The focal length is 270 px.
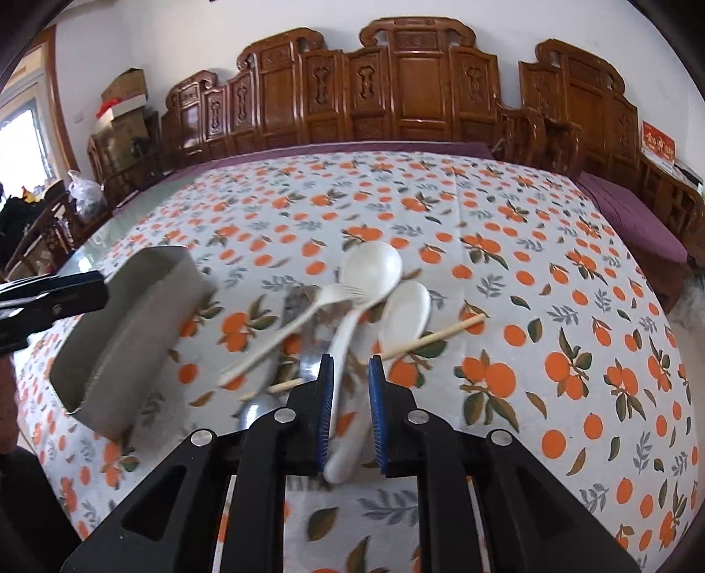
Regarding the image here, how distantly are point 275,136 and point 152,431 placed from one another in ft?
4.716

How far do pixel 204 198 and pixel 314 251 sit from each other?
386mm

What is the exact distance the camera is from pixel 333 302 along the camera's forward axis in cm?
21.0

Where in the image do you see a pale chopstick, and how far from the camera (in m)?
(440,336), 0.195 m

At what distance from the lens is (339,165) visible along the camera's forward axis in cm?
51.3

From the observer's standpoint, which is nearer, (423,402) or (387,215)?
(423,402)

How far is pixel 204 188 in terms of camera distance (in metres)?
0.566

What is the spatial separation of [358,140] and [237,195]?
86.5cm

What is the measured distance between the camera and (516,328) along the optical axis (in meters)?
0.194

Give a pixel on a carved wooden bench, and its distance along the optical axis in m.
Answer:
(419, 88), 0.900 m

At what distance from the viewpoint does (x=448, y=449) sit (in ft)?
0.201

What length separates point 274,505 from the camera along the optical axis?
45 millimetres

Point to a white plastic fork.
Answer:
(309,309)

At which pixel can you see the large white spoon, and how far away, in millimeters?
[370,269], 239 millimeters

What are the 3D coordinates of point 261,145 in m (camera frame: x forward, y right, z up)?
(1.252, -0.484, 0.823)

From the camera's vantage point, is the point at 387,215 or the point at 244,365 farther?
the point at 387,215

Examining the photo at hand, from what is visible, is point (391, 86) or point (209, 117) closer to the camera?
point (391, 86)

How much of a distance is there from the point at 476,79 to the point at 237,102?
1247mm

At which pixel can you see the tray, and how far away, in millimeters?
(132, 335), 172 millimeters

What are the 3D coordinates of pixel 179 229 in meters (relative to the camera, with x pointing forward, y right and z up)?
(0.412, -0.313, 0.123)

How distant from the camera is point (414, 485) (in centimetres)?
12.7

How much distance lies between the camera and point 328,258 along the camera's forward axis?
0.285 metres
